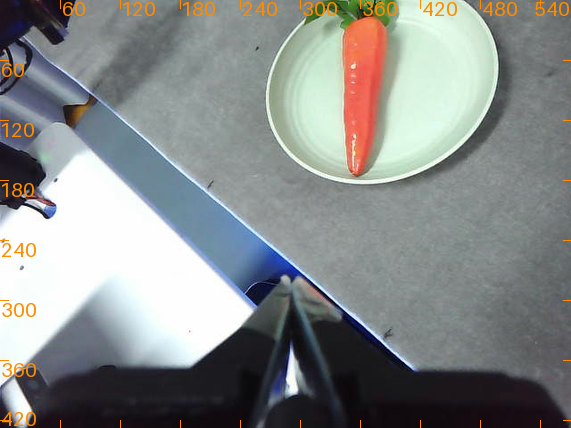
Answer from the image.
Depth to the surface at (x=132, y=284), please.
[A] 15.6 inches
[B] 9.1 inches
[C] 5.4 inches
A
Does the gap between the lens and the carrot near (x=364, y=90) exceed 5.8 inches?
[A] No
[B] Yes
B
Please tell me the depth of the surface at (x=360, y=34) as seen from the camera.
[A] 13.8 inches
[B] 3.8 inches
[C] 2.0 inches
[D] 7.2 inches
A
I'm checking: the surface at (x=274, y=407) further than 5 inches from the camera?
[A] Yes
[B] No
B
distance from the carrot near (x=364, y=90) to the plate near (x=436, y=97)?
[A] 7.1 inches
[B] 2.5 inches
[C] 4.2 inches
B
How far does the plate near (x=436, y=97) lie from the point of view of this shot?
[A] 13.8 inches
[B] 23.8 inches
A
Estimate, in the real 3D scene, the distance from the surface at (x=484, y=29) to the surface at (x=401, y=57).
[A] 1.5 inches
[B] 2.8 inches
B
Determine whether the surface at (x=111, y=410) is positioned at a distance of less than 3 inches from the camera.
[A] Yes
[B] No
A
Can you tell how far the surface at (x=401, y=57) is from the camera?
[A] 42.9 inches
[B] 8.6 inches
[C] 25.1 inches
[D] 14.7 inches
D
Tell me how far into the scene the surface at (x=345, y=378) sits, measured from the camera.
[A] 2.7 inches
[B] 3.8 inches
A
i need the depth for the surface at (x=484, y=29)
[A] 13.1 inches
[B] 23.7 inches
A
